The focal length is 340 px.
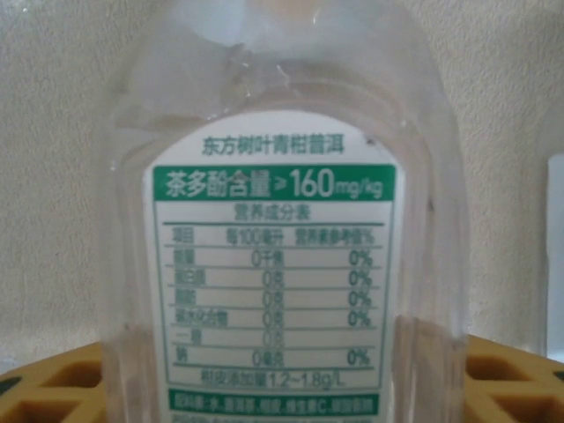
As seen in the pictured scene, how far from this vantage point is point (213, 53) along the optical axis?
0.312 feet

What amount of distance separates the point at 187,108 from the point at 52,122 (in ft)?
0.128

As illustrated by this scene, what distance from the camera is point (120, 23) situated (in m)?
0.093

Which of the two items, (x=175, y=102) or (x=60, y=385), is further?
(x=175, y=102)

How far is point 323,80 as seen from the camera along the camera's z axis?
97 mm

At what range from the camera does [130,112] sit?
97 mm

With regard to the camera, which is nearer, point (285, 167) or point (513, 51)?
point (285, 167)

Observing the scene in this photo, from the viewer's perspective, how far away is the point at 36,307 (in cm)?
10.6

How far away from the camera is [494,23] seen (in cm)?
9.4

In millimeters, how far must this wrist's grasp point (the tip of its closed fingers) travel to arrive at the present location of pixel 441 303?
51

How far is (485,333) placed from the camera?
0.108 m

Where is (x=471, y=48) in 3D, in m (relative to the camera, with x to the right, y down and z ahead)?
(0.054, -0.045, 0.095)

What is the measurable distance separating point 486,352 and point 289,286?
0.153 feet

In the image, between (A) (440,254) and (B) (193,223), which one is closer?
(B) (193,223)

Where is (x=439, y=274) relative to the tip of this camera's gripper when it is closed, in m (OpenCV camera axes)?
(0.049, -0.014, 0.011)

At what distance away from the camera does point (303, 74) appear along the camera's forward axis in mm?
97

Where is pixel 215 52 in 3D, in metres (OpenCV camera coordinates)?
(-0.018, -0.044, 0.095)

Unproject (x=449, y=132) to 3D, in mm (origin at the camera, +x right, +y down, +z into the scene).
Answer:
(49, -22, 98)

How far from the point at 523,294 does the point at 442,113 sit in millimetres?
63

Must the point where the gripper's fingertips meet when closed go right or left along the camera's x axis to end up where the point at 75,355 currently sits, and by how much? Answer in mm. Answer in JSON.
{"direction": "left", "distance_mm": 44}

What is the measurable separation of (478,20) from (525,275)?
7.7 centimetres

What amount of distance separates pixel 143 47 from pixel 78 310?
0.081 m

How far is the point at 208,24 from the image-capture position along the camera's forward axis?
3.69 inches

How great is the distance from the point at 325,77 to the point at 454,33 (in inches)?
1.47
